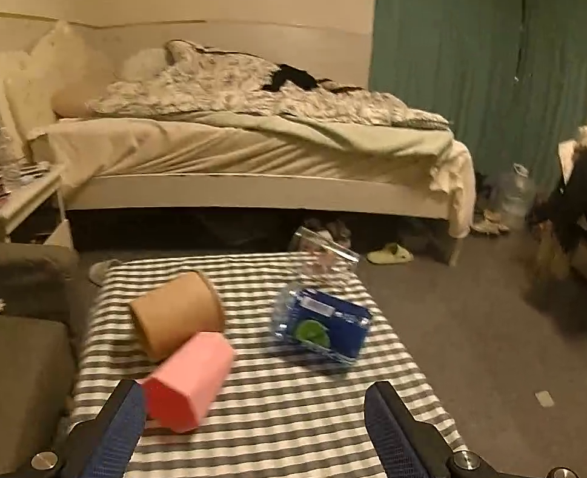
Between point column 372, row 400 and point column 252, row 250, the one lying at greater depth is point column 252, row 250.
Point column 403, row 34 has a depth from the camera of 2.72 m.
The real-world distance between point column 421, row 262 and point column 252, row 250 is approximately 0.84 m.
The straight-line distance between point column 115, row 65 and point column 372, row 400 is 3.05 m.
